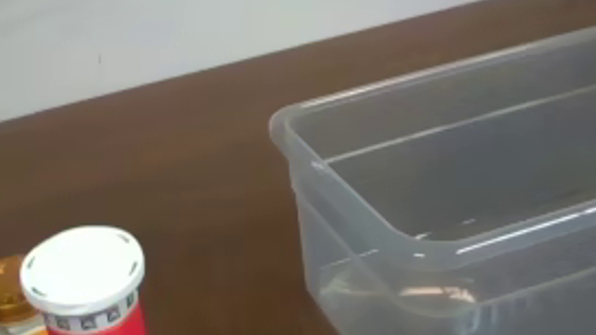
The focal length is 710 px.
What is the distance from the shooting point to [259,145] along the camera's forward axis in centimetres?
52.8

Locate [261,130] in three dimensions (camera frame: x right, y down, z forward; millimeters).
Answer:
(-29, -28, 548)

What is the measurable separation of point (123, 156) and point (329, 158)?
0.745 ft

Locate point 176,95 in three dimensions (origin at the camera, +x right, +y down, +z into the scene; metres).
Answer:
(-0.108, -0.064, 0.618)

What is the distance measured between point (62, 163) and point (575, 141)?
344 millimetres

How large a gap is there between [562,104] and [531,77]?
29 mm

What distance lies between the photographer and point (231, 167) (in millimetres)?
501

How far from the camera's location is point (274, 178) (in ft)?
1.59

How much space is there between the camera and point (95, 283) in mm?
173

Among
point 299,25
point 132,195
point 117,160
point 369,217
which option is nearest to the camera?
point 369,217

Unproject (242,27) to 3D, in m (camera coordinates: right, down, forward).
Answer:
(-0.054, -0.130, 0.663)

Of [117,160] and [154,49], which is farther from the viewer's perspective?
[154,49]

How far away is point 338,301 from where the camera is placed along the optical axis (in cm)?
34.1

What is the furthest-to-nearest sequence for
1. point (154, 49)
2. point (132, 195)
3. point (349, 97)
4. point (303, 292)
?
point (154, 49) > point (132, 195) > point (303, 292) > point (349, 97)

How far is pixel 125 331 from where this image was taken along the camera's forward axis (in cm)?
17.6

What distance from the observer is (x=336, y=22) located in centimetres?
70.8

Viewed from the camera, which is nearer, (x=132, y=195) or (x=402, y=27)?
(x=132, y=195)

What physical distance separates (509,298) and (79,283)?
0.522ft

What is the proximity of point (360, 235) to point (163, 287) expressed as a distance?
0.502 ft

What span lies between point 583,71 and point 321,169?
0.18 metres

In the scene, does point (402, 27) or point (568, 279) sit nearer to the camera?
point (568, 279)

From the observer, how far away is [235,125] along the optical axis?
0.56 meters

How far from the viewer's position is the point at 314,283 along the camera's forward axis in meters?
0.36
